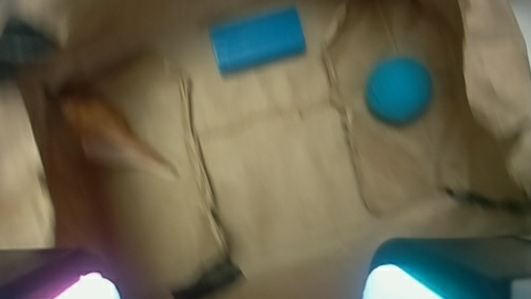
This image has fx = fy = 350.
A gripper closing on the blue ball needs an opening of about 0.04 meters.
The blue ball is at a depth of 0.21 meters.
